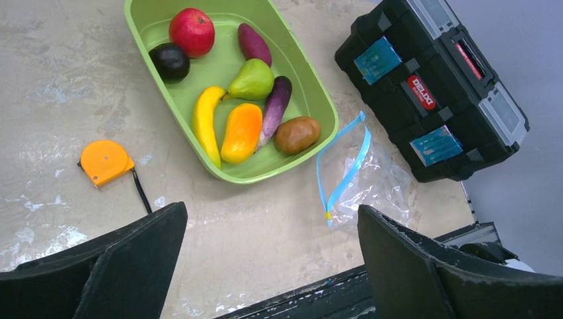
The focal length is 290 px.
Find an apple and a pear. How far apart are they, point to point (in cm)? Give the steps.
Apple: pixel (192, 29), depth ≈ 46.6 cm
Pear: pixel (251, 86), depth ≈ 49.6 cm
Difference across the image ≈ 12.6 cm
Depth difference = 49.6 - 46.6 = 3.0 cm
Straight-line distance = √(difference across the image² + depth difference²) = √(12.6² + 3.0²) = 13.0 cm
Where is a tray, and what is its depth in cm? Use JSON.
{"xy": [149, 13], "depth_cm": 45.6}
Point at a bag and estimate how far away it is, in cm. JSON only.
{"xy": [372, 177], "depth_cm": 61.7}
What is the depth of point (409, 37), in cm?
55.8
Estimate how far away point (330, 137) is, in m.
0.52
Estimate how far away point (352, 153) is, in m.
0.64
